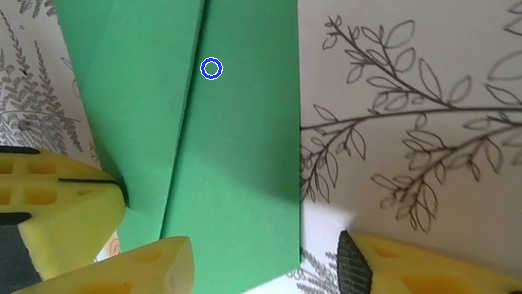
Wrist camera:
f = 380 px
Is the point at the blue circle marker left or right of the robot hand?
Confirmed: left.
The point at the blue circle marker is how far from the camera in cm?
Close to 10.0 centimeters.
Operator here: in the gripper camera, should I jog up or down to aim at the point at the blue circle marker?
In the picture, up.
